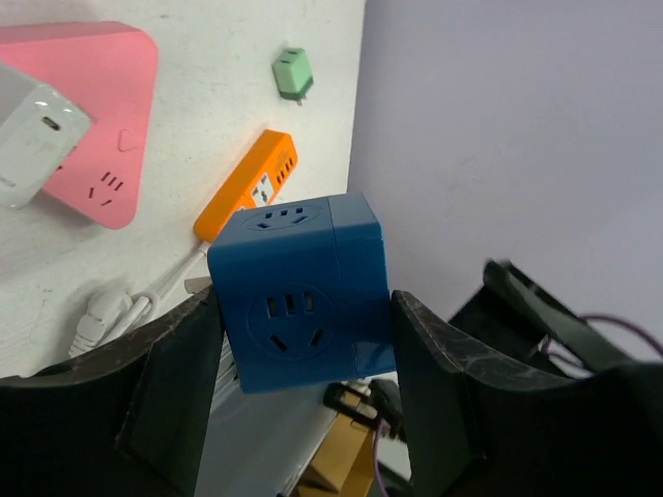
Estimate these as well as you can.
Would the small green adapter go between two walls 10 cm apart? Reply YES or NO.
Answer: YES.
What's the camera depth reading for the orange power strip?
Answer: ~44 cm.
Could you estimate how far the small green adapter is from the camera?
Answer: ~46 cm.
